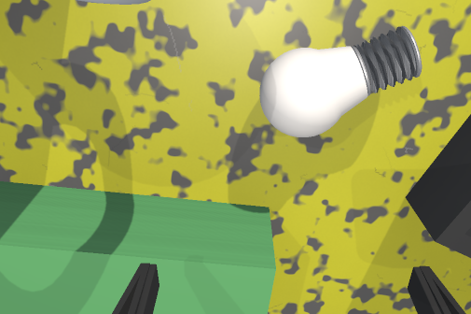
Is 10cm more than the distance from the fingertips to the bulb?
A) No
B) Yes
B
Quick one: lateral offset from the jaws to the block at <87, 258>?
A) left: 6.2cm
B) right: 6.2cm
A
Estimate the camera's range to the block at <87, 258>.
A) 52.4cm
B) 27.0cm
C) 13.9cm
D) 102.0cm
C
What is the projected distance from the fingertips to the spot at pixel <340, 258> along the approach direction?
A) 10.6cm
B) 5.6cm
B
